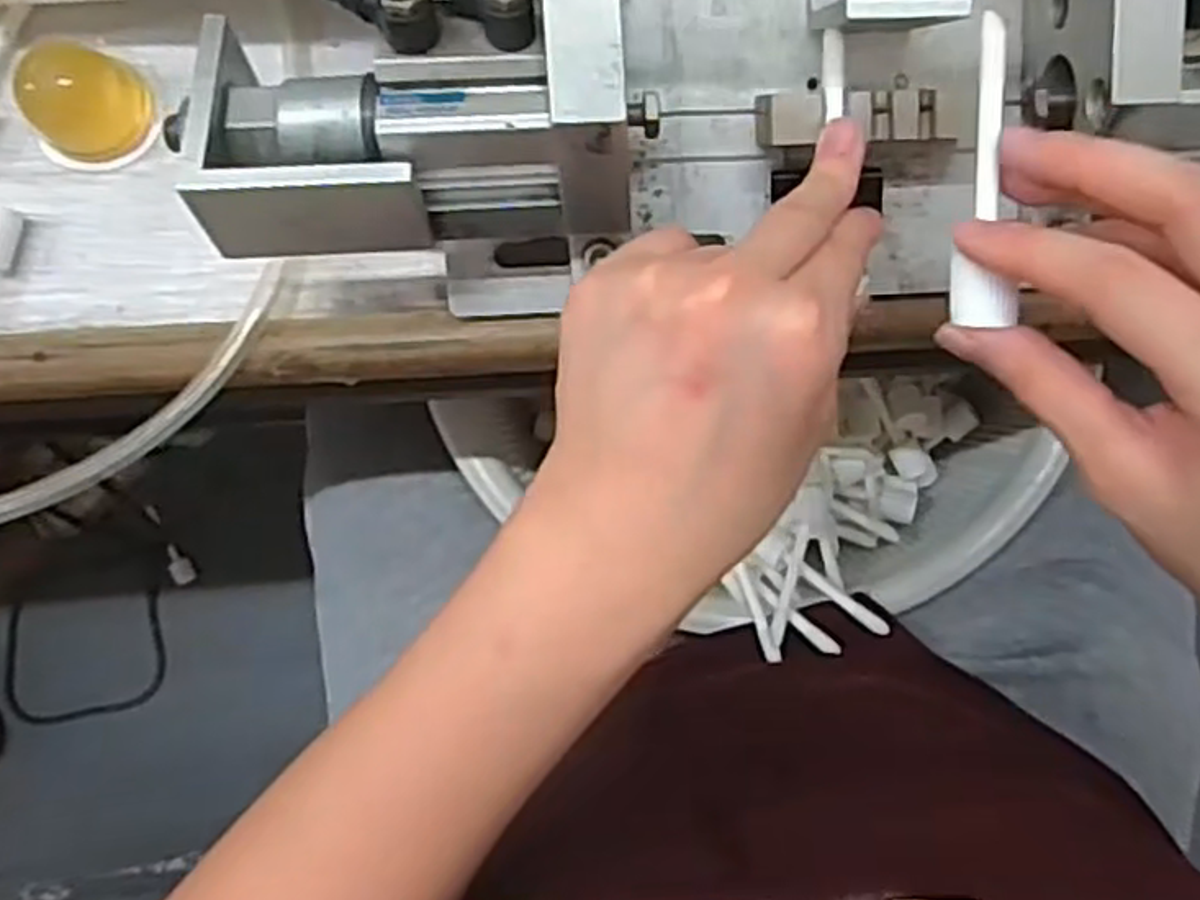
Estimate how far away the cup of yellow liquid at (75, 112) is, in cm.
35.8
